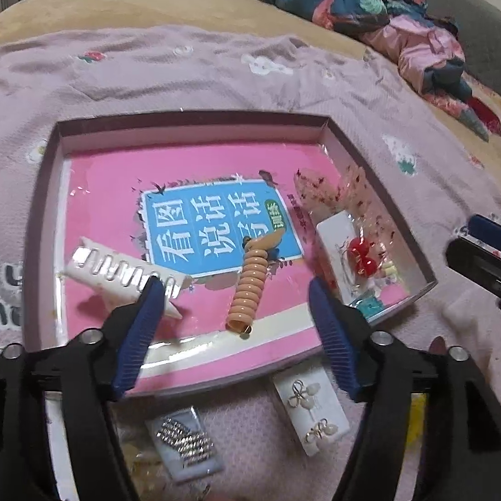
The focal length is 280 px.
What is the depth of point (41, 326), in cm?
13.4
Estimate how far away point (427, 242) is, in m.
0.267
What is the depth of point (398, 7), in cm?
72.6
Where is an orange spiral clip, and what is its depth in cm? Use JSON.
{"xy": [249, 290], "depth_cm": 18.5}
